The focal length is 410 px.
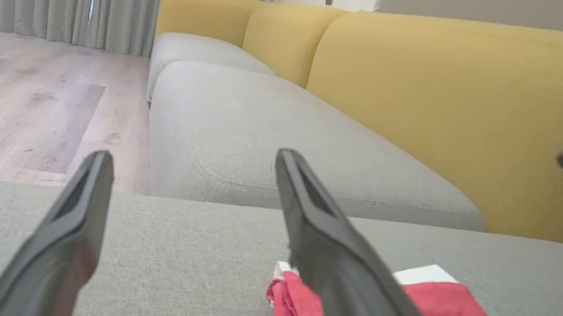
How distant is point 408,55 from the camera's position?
3.870ft

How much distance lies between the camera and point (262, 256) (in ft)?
1.23

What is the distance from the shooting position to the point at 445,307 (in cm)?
30.5

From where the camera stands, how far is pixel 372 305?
71 mm

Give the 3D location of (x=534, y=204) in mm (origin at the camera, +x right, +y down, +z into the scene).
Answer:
(432, 78, 817)

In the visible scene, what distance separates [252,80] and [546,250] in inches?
36.97

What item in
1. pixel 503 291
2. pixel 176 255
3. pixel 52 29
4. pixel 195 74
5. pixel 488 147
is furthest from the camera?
pixel 52 29

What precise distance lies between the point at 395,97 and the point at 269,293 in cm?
99.1

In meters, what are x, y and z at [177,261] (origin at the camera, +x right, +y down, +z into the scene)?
(-0.084, 0.085, 0.331)

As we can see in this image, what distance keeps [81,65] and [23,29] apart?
1069mm

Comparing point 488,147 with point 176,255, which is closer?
point 176,255

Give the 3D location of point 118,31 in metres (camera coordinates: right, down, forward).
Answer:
(-1.397, -1.104, 3.313)

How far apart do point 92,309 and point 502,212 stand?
0.79 meters

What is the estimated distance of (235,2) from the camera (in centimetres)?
270.4

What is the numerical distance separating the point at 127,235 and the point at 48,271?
0.30m

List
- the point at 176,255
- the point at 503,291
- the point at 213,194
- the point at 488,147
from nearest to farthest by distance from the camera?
the point at 176,255 < the point at 503,291 < the point at 213,194 < the point at 488,147

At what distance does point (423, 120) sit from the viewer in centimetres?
108.1

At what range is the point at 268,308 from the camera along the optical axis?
1.021 ft

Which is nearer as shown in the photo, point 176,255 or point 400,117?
point 176,255

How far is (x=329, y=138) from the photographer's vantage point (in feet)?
2.93

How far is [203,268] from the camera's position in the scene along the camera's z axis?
33.2 cm

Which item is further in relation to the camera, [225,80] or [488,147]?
[225,80]

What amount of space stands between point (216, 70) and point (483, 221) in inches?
35.95
